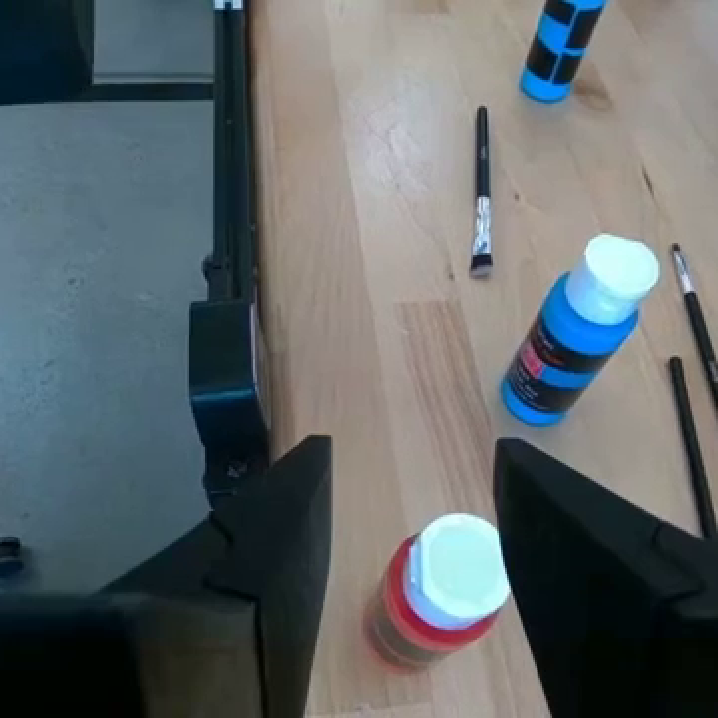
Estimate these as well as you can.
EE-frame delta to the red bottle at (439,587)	0.009 m right, 0.055 m down, 0.035 m forward.
